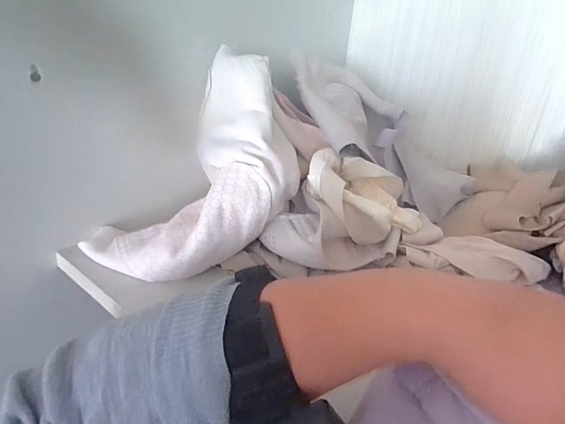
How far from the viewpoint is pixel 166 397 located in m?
0.168

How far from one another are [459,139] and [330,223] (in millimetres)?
350

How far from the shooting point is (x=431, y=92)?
56.2cm

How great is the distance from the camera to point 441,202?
0.454 m

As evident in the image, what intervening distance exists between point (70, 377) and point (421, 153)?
21.80 inches

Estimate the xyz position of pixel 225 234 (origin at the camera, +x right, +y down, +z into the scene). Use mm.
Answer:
(-49, 19, 308)

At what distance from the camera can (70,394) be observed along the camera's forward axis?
0.574ft

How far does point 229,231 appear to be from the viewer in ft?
1.015

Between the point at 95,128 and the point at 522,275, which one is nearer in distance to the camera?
the point at 522,275

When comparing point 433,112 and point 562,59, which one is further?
point 433,112

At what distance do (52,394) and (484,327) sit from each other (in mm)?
206

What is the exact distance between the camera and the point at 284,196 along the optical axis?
340 mm

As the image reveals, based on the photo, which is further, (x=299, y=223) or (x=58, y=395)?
(x=299, y=223)

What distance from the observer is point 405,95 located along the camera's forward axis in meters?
0.586

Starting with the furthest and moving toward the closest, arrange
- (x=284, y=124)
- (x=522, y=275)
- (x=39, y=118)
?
(x=284, y=124), (x=522, y=275), (x=39, y=118)

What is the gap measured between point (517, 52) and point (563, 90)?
0.078 metres

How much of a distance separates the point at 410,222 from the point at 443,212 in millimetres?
93

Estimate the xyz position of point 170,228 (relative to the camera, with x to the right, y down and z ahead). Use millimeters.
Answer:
(-101, 14, 326)

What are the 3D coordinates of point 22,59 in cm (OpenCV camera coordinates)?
(-19.5, -11.4, 27.1)

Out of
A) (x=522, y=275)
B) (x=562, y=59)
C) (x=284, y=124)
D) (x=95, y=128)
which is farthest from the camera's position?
(x=562, y=59)

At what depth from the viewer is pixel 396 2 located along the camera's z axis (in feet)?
1.854

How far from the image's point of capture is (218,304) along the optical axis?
0.184 meters

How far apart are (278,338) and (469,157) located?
498 millimetres
